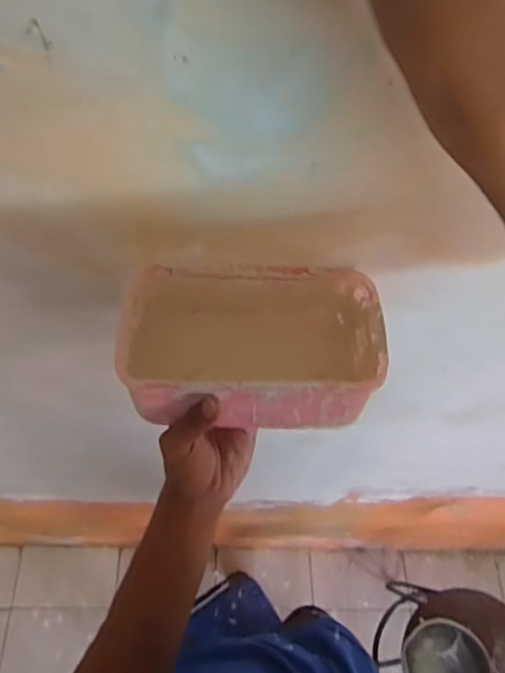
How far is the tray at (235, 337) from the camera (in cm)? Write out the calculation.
Endpoints: (115, 346), (388, 351)
Real span ≈ 21.4 cm
Apparent span = sqrt((388 - 115)^2 + (351 - 346)^2) = 273 px
Focal length ≈ 560 px
Distance from the camera = focal length * real span / apparent span = 560 * 21.4 / 273 = 43.9 cm
